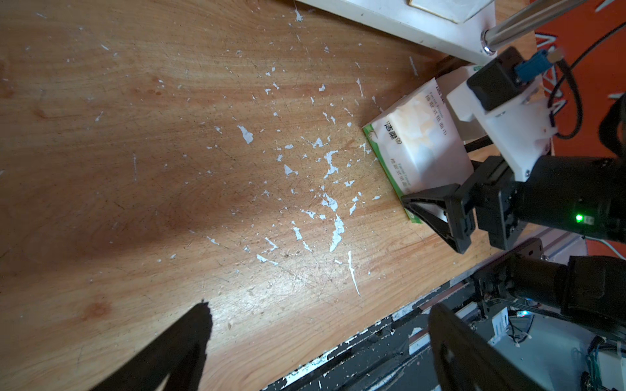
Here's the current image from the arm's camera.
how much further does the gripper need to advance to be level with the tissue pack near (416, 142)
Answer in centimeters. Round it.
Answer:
18 centimeters.
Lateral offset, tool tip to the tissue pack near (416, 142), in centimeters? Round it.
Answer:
Right by 11 centimeters.
